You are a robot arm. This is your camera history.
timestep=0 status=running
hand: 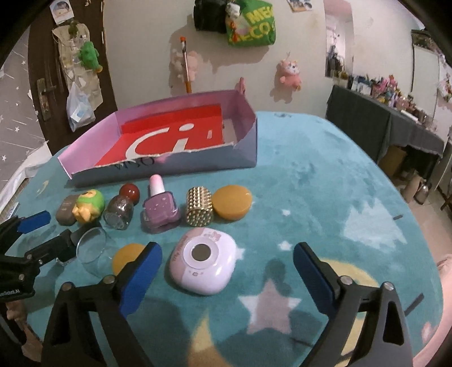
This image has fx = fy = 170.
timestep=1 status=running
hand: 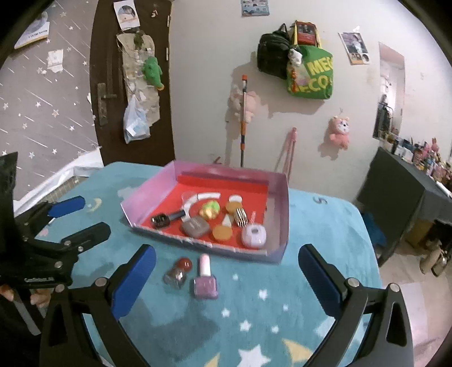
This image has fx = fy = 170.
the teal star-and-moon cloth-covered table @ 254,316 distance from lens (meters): 0.202
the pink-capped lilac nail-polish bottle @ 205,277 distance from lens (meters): 0.239
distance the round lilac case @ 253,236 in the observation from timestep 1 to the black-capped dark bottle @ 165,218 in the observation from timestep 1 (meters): 0.181
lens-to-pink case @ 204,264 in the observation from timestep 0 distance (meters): 0.108
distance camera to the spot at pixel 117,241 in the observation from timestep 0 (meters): 0.150
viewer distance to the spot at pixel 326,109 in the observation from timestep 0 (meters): 1.200
